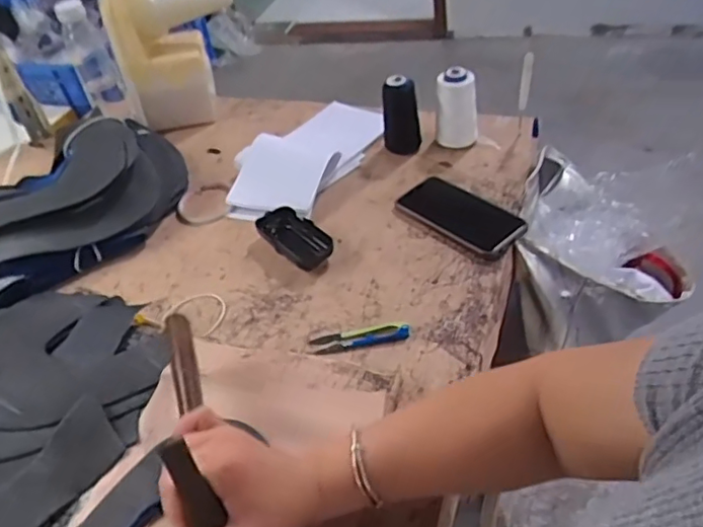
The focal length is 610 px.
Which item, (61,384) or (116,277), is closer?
(61,384)

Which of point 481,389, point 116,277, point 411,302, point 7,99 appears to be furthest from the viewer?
point 7,99

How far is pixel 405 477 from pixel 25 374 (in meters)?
0.37

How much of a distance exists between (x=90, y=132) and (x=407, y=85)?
1.379ft

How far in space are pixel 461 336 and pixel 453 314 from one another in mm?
29

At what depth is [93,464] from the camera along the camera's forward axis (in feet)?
1.69

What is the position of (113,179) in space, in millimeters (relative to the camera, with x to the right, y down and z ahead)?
(-292, -103, 743)

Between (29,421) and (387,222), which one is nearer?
(29,421)

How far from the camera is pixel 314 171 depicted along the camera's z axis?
0.82 meters

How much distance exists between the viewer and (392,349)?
603 mm

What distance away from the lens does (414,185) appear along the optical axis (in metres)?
0.78

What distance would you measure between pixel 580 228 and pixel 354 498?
1.544 ft

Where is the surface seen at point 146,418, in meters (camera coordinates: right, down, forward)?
(-0.186, 0.140, 0.548)

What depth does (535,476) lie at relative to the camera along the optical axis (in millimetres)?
432

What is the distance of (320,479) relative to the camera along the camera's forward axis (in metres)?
0.42

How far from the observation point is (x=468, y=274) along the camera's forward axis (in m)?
0.66

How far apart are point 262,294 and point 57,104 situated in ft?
2.16

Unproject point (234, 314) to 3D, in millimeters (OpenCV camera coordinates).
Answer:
(-128, 56, 660)

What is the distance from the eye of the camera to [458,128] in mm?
818

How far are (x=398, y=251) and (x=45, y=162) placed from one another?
0.58 meters

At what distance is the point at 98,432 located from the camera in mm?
535

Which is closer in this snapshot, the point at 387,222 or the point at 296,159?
the point at 387,222

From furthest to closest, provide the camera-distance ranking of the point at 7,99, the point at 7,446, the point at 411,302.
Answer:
the point at 7,99 → the point at 411,302 → the point at 7,446
